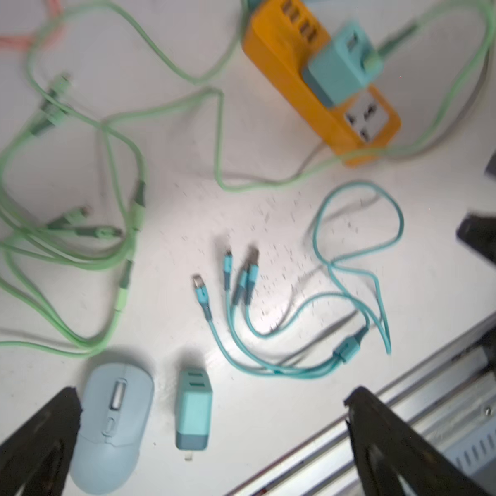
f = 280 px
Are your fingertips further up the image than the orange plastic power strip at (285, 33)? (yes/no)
No.
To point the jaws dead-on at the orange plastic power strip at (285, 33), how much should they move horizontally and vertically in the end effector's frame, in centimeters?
Right: 6.5 centimeters and up: 13.0 centimeters.
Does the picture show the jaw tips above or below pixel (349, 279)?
Below.
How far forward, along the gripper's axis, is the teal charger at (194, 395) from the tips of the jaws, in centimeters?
8.5 centimeters.
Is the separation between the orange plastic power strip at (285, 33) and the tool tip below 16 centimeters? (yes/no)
No.
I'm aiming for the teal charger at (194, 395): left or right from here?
Left.
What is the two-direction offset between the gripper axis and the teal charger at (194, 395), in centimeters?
Left: 1.3 centimeters and down: 11.5 centimeters.
